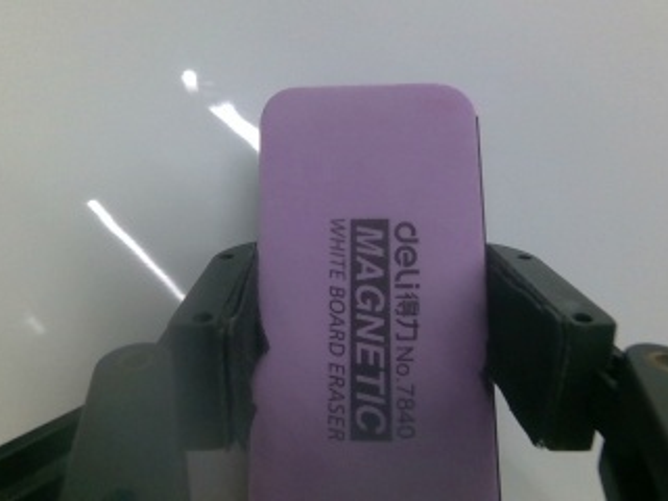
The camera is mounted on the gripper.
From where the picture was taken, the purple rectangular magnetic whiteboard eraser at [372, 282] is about 9 cm away.
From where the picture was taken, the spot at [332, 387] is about 9 cm away.
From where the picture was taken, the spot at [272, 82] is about 15 cm away.
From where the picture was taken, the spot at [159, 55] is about 15 cm away.
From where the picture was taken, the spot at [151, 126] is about 15 cm away.
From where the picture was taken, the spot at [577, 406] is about 7 cm away.
